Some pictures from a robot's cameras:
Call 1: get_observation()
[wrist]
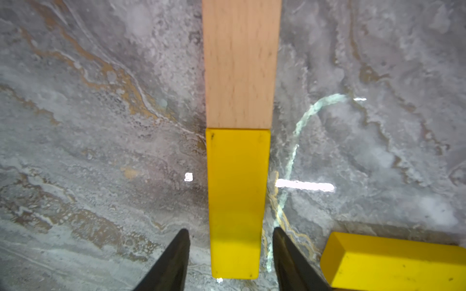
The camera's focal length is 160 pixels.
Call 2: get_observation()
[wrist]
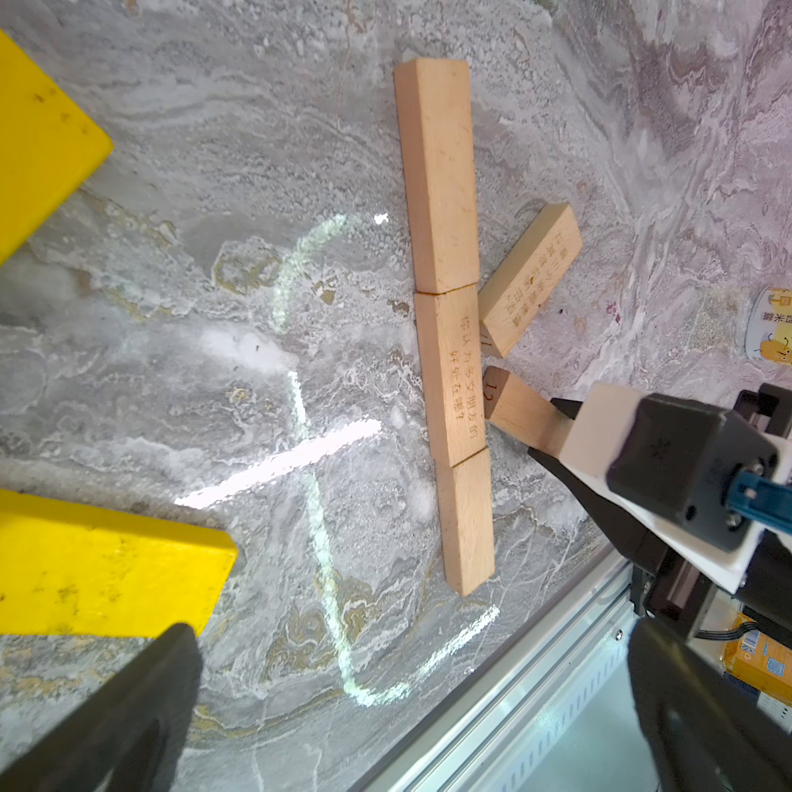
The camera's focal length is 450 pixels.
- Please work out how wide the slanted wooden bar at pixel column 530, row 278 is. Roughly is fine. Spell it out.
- Twenty-nine millimetres.
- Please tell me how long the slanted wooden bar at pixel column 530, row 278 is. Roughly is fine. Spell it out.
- Seventy-eight millimetres.
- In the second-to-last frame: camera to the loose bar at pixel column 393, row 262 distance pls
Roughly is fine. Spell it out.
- Ninety-five millimetres.
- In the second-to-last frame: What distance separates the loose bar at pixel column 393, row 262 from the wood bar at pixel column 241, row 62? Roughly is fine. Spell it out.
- One hundred thirty-five millimetres.
